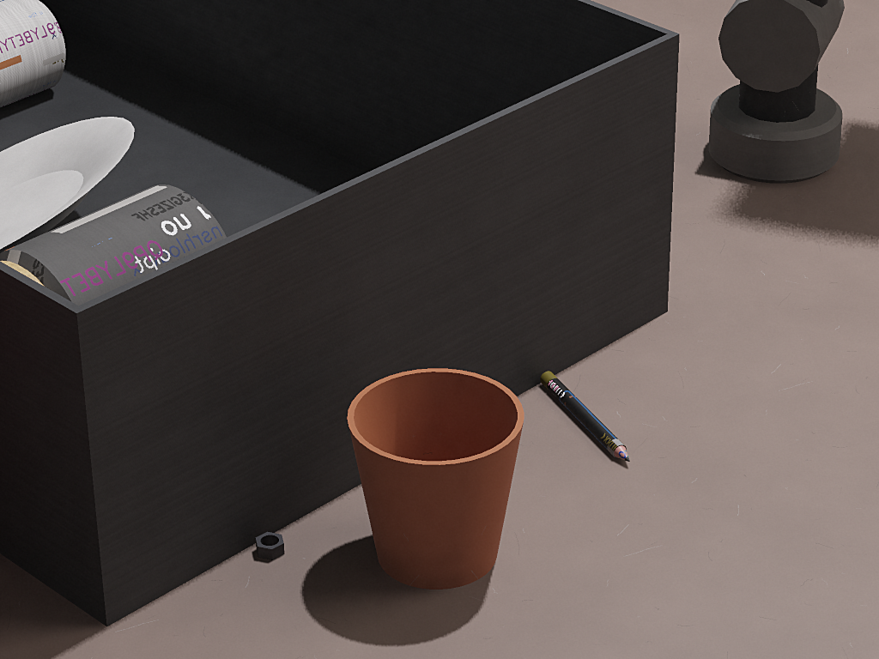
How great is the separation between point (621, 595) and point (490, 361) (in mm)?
174

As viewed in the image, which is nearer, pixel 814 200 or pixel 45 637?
pixel 45 637

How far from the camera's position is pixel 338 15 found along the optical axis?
1531mm

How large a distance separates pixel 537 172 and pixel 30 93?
1.556 ft

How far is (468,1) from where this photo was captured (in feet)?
4.732

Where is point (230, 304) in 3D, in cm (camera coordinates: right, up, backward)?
(-9.6, 1.2, -116.7)

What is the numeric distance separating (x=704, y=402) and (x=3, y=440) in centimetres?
37.8

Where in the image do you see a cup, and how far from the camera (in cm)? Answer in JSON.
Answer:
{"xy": [436, 500], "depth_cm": 117.1}

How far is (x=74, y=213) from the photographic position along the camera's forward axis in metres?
1.527

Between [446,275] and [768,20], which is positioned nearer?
[446,275]

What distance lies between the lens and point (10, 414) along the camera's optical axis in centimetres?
117.6

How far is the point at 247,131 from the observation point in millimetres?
1618

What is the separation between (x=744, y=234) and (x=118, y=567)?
491 millimetres

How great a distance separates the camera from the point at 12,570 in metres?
1.225

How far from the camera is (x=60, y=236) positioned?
132.4 centimetres

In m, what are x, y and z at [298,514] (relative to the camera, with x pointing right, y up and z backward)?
(-0.070, -0.091, -1.258)

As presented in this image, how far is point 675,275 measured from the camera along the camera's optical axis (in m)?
1.462

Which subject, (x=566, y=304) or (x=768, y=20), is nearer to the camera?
(x=566, y=304)
